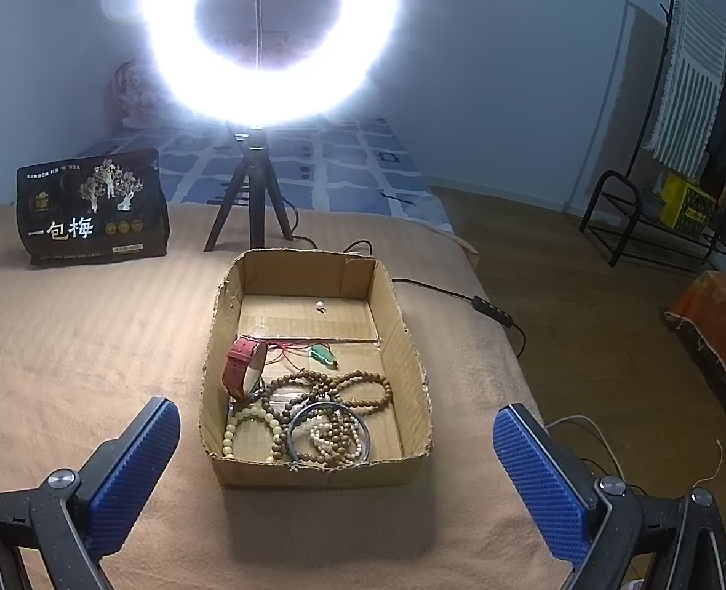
(1) Give the pixel coordinates of a shallow cardboard box. Don't guess: give unknown if it isn't shown.
Solution: (402, 331)
(2) Locate the black snack bag and estimate the distance from the camera (inches). Don't guess: give unknown if it isn't shown.
Solution: (90, 208), 16.4 inches
(3) What's the camera depth reading for pixel (341, 139)?
Solution: ~44.5 inches
(4) Where in the image do you see a red watch, and how far from the camera (in inches)? Don't guess: give unknown if it isn't shown.
Solution: (243, 366), 11.9 inches
(5) Can you see a green pendant?
Solution: yes
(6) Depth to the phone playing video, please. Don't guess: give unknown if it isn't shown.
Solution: unknown
(7) Hey, which is nearer the camera, pixel (154, 294) or pixel (171, 576)?
Solution: pixel (171, 576)
